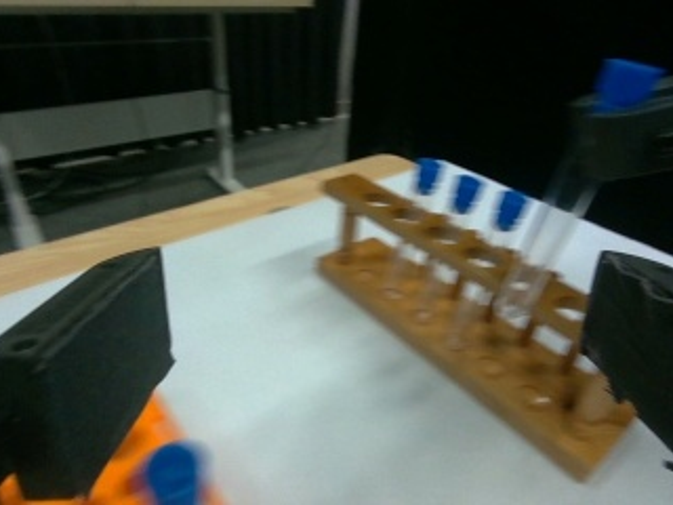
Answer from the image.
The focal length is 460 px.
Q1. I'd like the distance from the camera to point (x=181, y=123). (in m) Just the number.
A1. 1.738

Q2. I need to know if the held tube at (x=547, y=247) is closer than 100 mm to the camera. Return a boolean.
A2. false

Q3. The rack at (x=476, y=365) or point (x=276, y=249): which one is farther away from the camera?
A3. point (x=276, y=249)

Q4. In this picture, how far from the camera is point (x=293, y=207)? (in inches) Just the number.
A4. 19.3

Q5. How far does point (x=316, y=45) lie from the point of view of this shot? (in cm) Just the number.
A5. 244.5

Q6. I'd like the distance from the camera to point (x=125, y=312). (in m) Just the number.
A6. 0.076

